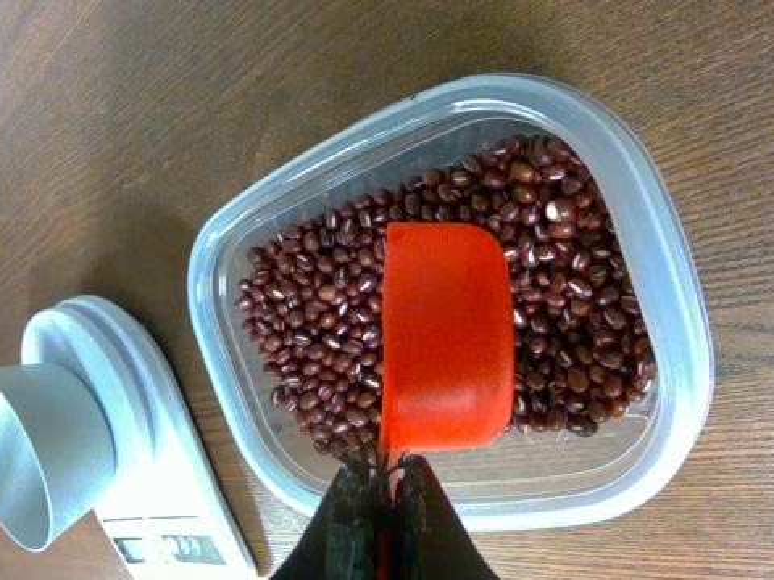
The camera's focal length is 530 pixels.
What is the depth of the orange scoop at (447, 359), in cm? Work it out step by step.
True size: about 4.8 cm
Edges: (447, 224), (447, 448)
Size in the image = 448 - 224 = 224 px
Depth = focal length * true size / size in the image = 530 * 4.8 / 224 = 11.4 cm
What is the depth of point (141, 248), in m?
0.336
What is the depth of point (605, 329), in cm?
15.0
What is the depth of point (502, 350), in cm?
10.7
